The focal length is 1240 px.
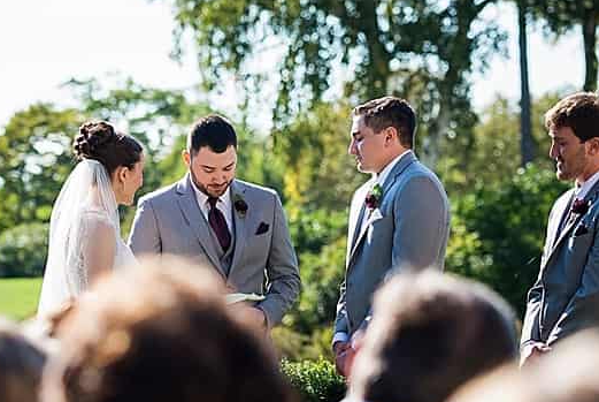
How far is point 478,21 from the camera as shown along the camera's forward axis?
75.5ft

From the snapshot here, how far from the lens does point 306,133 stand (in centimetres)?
2316

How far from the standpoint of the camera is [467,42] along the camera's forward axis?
22.8m

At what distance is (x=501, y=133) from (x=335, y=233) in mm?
12914

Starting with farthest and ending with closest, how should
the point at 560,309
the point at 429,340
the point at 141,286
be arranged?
the point at 560,309
the point at 429,340
the point at 141,286

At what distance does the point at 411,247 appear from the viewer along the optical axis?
21.7 ft

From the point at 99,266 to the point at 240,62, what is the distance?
16.7 metres

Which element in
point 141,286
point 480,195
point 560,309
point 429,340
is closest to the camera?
point 141,286

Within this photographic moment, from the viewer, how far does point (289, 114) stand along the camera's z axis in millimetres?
23110

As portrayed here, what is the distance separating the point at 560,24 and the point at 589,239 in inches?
675

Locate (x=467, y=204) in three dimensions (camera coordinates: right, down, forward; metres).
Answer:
(2.58, 0.05, 19.20)

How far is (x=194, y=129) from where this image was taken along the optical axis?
6.97 m

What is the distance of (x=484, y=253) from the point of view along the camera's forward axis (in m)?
18.4

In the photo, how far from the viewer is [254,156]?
33086 millimetres

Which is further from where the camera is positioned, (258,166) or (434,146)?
(258,166)

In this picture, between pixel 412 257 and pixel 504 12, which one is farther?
pixel 504 12

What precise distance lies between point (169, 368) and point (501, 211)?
1677 cm

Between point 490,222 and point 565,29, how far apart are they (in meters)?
5.90

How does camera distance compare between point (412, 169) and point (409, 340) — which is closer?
point (409, 340)

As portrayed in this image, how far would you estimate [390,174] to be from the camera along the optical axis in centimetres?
684

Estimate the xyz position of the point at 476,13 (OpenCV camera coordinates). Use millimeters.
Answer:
(3247, -3442, 22832)

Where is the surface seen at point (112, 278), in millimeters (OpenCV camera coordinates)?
(-359, 148, 2365)

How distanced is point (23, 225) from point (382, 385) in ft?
94.3
